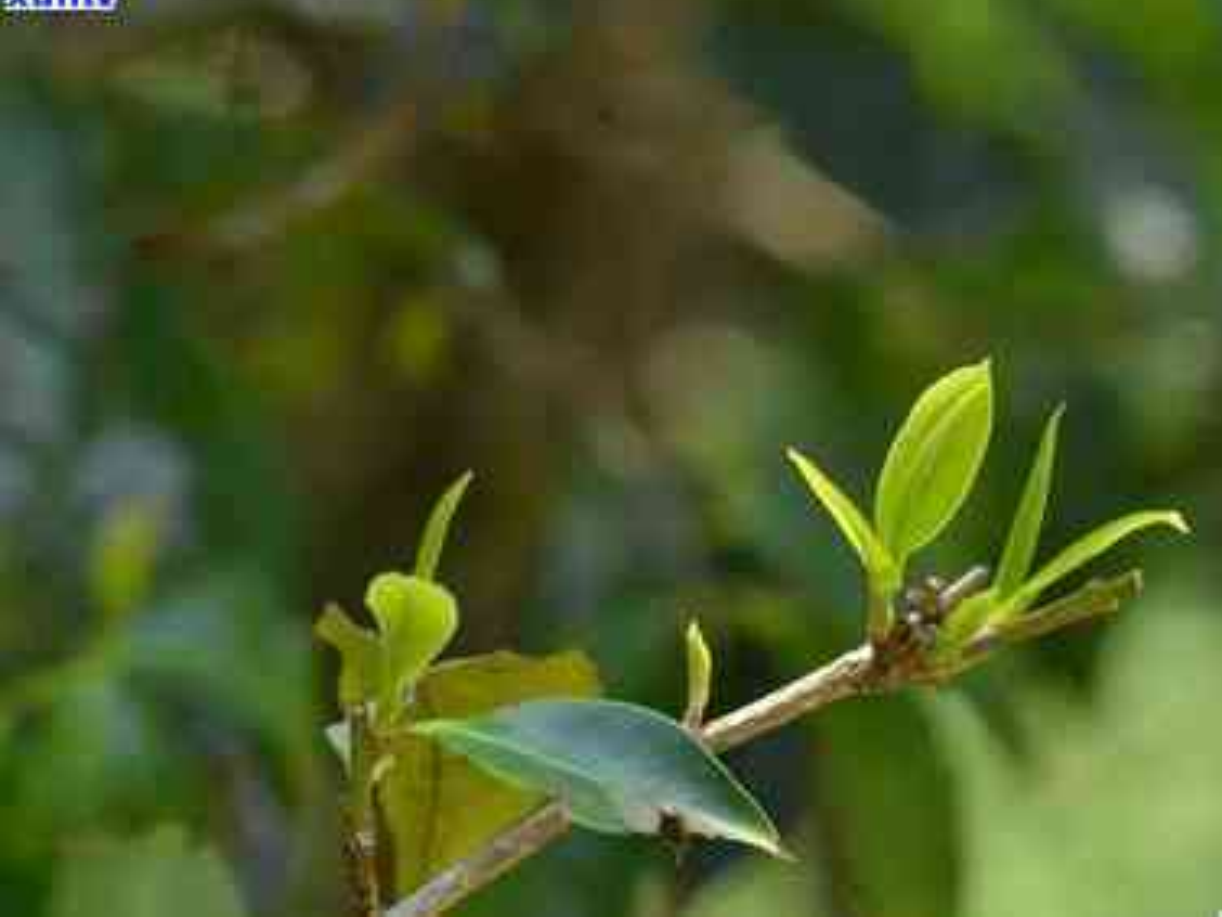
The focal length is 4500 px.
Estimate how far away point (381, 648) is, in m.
0.659
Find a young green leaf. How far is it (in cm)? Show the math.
Position in the image: (612, 769)
Edges: (414, 726), (771, 824)
Span in the image = sqrt((771 - 414)^2 + (824 - 726)^2) = 370 px
Real span ≈ 5.2 cm
Distance = focal length * real span / span in the image = 4500 * 5.2 / 370 = 63.2 cm
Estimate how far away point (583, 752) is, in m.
0.640
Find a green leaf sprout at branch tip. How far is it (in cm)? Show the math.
Position in the image: (934, 460)
Edges: (892, 554), (979, 362)
Span in the image = sqrt((979 - 892)^2 + (554 - 362)^2) = 211 px
Real span ≈ 3.2 cm
Distance = focal length * real span / span in the image = 4500 * 3.2 / 211 = 68.2 cm
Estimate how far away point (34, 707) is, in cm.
86.1
